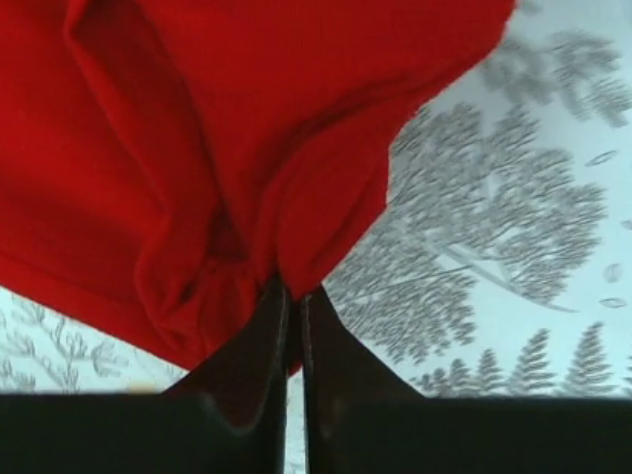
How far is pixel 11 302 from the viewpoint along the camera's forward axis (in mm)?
253

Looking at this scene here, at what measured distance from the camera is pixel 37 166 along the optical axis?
19.9 centimetres

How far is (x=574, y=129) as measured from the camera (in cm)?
17.7

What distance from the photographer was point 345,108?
0.148 m

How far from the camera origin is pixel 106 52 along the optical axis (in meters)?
0.174

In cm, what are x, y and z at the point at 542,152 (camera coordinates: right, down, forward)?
(6.8, -2.6, 18.3)

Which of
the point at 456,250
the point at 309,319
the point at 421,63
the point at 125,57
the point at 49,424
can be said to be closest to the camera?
the point at 49,424

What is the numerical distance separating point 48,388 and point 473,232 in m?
0.206

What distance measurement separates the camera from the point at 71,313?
0.229 m

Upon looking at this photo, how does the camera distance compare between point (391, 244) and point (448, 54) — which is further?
point (391, 244)

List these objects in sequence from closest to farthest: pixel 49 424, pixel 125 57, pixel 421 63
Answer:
1. pixel 49 424
2. pixel 421 63
3. pixel 125 57

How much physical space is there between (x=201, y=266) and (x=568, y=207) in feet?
0.381

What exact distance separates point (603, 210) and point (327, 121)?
0.098 metres

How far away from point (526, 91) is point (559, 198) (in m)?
0.037

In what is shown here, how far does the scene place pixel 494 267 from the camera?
0.206 m

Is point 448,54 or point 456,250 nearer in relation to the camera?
point 448,54

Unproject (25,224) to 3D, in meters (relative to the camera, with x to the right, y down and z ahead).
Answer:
(-0.104, -0.004, 0.213)

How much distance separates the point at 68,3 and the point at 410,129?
11.0 cm

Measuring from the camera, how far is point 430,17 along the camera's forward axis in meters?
0.143

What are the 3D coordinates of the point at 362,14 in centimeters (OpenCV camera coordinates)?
(1.1, -5.3, 14.1)

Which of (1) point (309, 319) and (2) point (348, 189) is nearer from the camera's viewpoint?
(1) point (309, 319)

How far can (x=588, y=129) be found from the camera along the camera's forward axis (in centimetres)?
17.7

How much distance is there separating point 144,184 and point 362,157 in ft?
0.261
